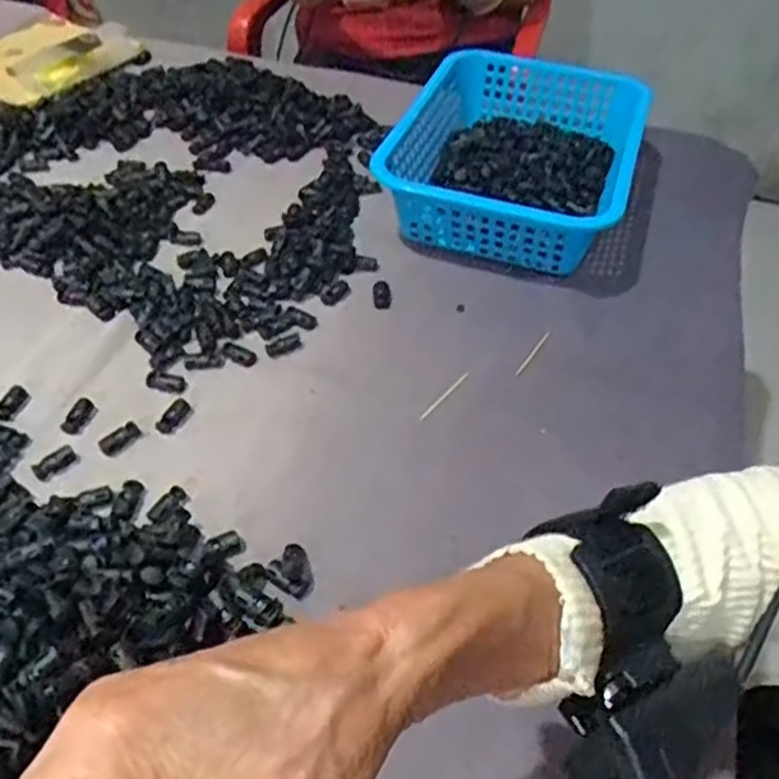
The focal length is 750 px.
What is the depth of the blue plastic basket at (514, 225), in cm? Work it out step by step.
Endpoints: (377, 148), (627, 206)
Physical span ~ 25.5 cm
Apparent span = sqrt((627 - 377)**2 + (206 - 148)**2) = 257 px
Distance from the camera = focal length * physical span / apparent span = 750 * 25.5 / 257 = 74.4 cm
